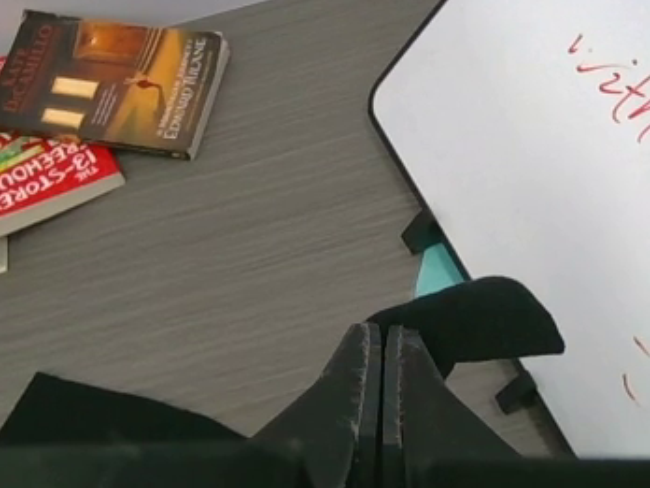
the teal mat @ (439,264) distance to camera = 55.2 cm
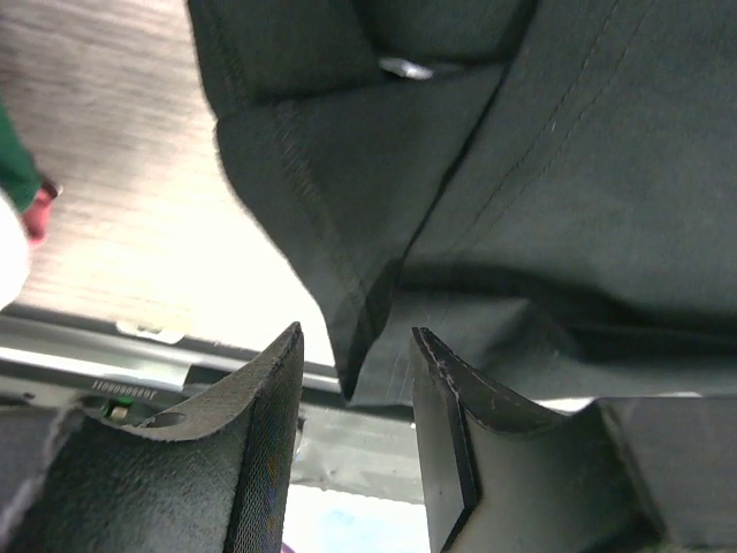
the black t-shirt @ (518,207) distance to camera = 13.5 cm
